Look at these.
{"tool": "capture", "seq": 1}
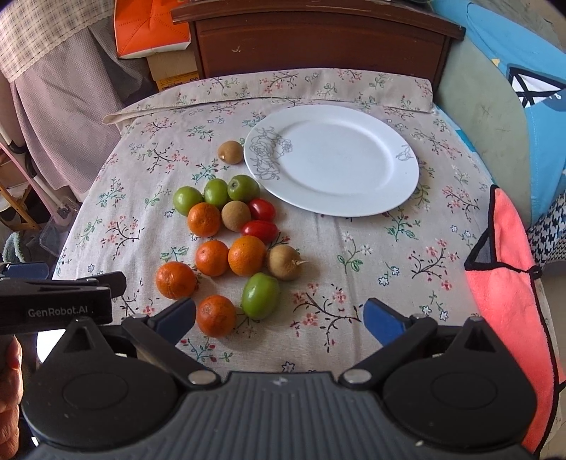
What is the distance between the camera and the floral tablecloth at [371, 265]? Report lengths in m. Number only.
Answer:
0.222
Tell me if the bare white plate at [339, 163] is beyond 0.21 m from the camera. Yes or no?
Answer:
Yes
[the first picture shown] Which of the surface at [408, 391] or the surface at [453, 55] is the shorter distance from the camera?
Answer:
surface at [408, 391]
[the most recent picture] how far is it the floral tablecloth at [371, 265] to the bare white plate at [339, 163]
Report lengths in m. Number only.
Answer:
0.129
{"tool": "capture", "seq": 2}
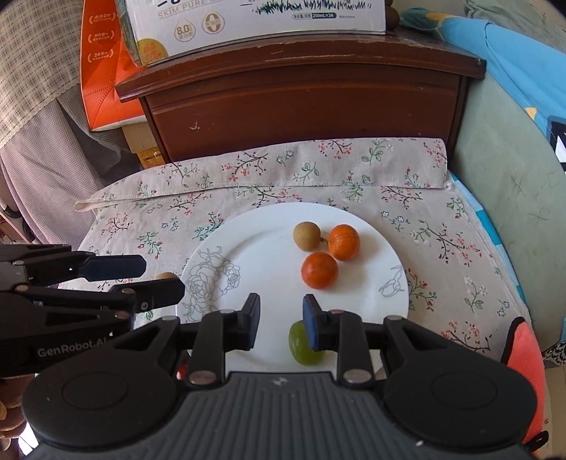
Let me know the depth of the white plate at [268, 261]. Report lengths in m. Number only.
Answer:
0.255
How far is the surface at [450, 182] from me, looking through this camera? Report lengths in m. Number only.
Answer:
0.300
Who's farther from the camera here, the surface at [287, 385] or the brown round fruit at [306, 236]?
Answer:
brown round fruit at [306, 236]
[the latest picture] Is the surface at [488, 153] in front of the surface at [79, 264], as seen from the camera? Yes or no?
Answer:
No
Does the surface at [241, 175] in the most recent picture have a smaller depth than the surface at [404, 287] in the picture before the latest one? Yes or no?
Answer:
No
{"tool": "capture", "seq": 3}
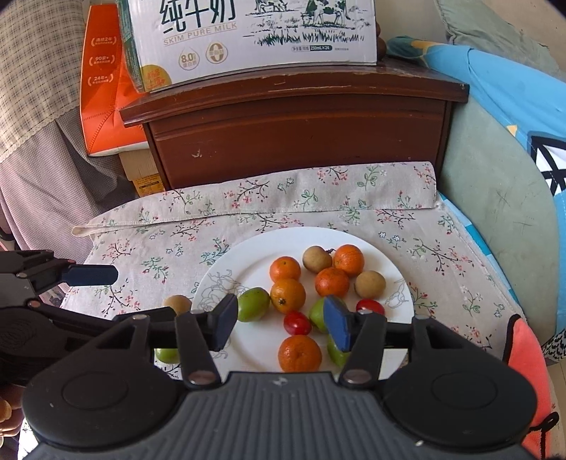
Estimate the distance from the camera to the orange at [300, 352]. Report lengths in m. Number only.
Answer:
0.179
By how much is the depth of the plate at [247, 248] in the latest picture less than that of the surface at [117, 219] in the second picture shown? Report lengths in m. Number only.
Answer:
0.049
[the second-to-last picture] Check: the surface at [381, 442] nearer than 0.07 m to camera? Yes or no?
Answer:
Yes
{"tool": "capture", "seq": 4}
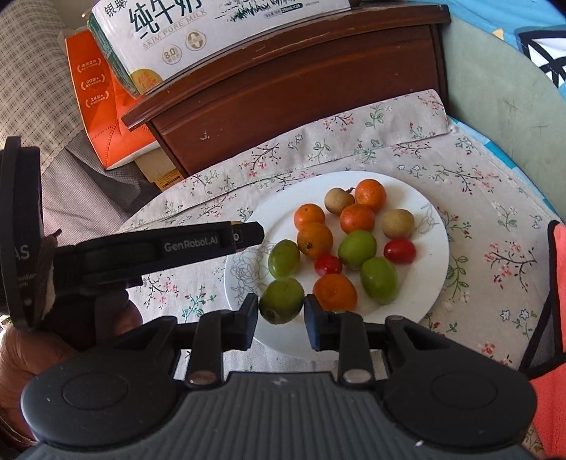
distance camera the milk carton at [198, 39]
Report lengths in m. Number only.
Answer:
0.285
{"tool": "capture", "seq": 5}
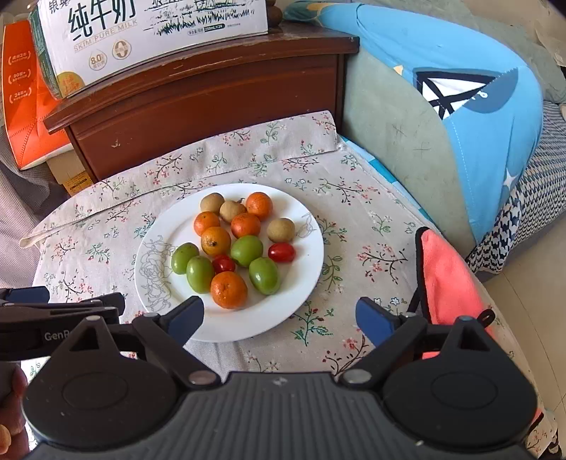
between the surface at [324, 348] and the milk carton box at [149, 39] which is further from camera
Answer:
milk carton box at [149, 39]
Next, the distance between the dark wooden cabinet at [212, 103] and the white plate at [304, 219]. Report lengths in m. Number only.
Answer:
0.226
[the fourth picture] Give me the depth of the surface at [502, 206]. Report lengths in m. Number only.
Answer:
0.197
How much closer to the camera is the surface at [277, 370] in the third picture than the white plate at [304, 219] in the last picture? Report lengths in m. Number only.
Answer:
0.098
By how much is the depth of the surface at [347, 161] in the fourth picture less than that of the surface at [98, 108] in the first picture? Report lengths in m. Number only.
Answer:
0.107
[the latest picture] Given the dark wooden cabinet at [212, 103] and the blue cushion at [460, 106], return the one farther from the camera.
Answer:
dark wooden cabinet
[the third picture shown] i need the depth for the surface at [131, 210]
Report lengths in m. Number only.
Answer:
0.370
